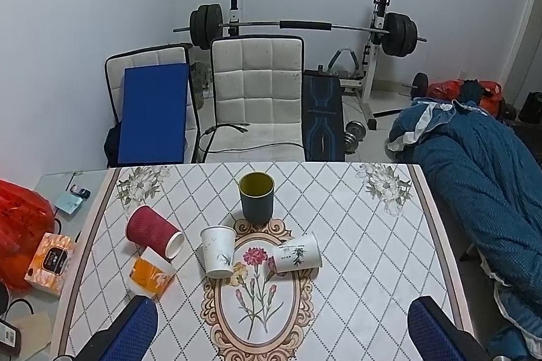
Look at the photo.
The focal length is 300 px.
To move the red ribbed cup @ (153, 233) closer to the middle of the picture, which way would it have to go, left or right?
right

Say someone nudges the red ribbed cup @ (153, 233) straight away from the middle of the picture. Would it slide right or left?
left

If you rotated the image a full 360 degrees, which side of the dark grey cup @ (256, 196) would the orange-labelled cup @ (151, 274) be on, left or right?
left

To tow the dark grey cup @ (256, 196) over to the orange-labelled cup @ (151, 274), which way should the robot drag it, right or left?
left

